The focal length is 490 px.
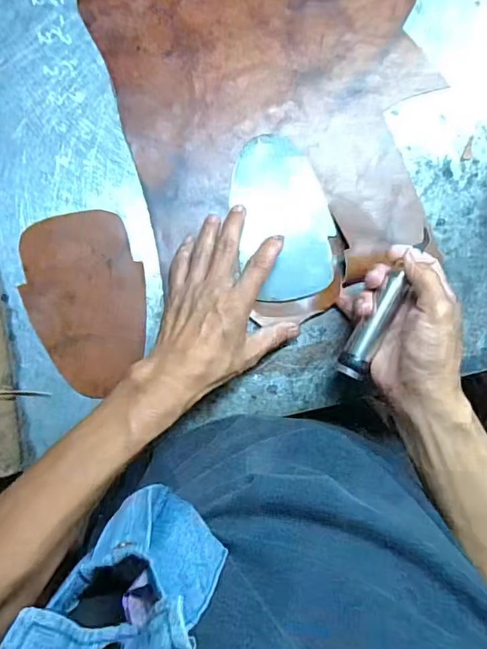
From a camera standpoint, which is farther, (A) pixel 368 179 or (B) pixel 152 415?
(A) pixel 368 179

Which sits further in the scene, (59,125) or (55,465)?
(59,125)

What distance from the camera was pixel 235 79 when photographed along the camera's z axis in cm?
45.9

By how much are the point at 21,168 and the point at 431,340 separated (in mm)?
378

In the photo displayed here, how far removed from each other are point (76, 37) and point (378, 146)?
0.299 m

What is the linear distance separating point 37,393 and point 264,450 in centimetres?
21.4

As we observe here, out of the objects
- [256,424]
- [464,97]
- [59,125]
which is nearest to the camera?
[256,424]

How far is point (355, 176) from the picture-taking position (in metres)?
0.466

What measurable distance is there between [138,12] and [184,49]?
5.4 centimetres

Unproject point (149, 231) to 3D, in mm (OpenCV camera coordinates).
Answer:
(-87, -86, 451)

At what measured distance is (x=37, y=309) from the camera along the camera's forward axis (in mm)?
433

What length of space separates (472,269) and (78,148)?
394 millimetres

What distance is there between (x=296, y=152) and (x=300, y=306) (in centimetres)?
14.7

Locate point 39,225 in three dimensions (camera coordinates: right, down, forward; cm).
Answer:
(-18.3, -8.9, 43.6)

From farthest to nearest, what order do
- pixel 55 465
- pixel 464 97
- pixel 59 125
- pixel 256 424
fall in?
pixel 464 97, pixel 59 125, pixel 256 424, pixel 55 465

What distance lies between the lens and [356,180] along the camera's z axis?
466mm

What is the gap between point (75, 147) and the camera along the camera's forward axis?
444 mm

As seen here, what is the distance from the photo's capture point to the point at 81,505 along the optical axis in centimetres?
32.7

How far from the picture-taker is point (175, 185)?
453 mm

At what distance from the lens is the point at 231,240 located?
1.381 ft

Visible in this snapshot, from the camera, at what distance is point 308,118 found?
0.464 meters

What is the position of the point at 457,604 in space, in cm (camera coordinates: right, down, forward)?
(11.6, 15.2, 26.3)
